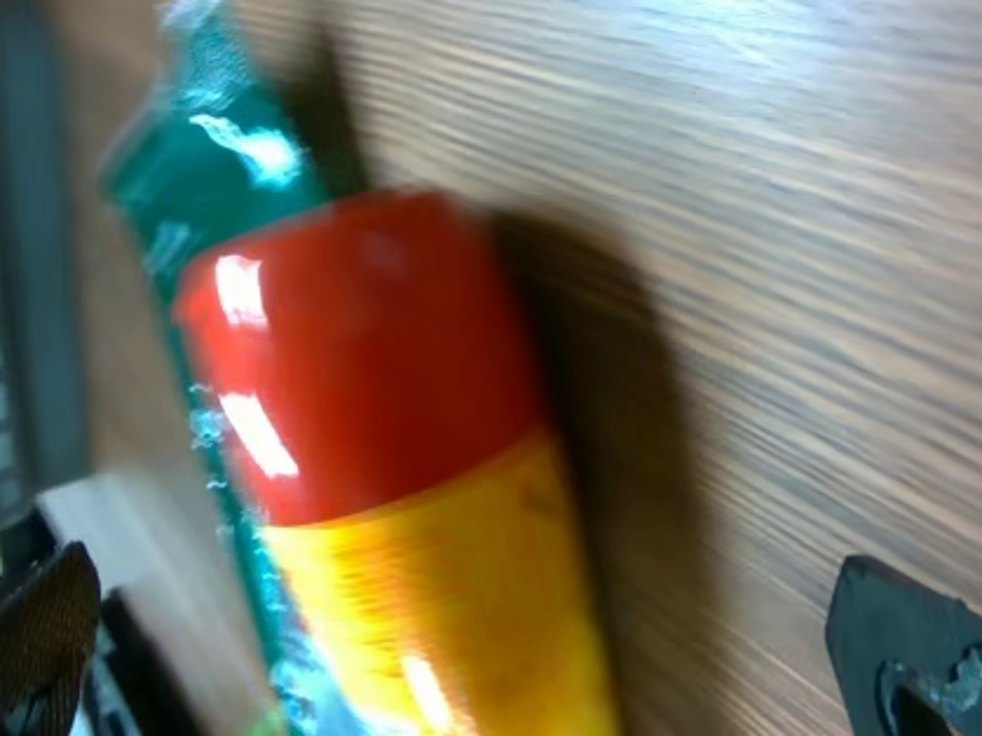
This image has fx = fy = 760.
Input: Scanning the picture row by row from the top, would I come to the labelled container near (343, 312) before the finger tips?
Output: Yes
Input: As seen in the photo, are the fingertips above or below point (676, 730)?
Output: Above
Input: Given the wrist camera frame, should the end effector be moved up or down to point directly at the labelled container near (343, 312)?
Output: Up
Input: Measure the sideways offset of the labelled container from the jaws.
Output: 2 centimeters left
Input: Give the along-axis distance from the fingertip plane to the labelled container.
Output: 4 centimeters
